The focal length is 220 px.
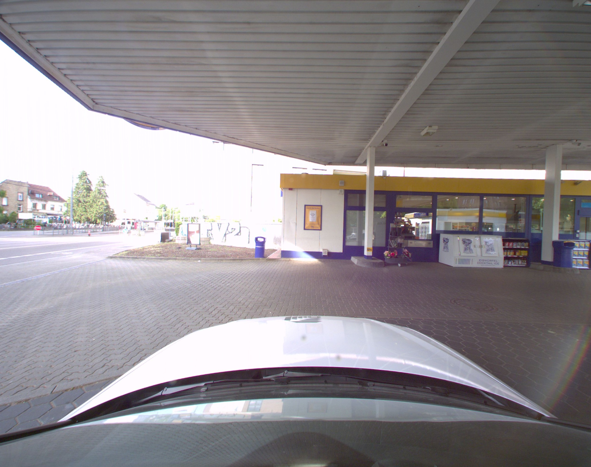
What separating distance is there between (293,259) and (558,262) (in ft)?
31.3

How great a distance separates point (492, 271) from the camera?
7.45 meters

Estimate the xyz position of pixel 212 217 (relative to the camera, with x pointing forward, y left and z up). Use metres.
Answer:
(37.28, 14.63, 2.37)

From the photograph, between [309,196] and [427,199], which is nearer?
[309,196]

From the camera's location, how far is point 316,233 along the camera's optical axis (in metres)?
9.36

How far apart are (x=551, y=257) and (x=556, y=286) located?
3.31 meters

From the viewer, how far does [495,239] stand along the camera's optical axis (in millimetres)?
8266

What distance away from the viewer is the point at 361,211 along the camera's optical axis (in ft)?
30.8

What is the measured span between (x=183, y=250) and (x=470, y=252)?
543 inches

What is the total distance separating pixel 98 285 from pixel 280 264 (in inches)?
210

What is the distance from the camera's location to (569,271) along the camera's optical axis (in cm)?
758

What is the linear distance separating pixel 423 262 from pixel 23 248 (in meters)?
23.7

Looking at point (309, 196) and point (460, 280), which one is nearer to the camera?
point (460, 280)

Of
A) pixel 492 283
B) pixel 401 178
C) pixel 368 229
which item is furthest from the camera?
pixel 401 178

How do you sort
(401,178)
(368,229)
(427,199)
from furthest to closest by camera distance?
1. (427,199)
2. (401,178)
3. (368,229)

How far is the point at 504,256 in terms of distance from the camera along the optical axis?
9.05 meters

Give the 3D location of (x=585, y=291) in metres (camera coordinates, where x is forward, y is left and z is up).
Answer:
(5.53, -7.15, -1.48)

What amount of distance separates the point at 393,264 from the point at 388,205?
250cm

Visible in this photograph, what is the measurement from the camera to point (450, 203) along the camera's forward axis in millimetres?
12253

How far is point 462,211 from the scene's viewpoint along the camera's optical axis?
14092mm

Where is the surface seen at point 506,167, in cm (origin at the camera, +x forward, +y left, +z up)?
(1056, -986, 303)

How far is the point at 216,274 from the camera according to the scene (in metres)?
7.03
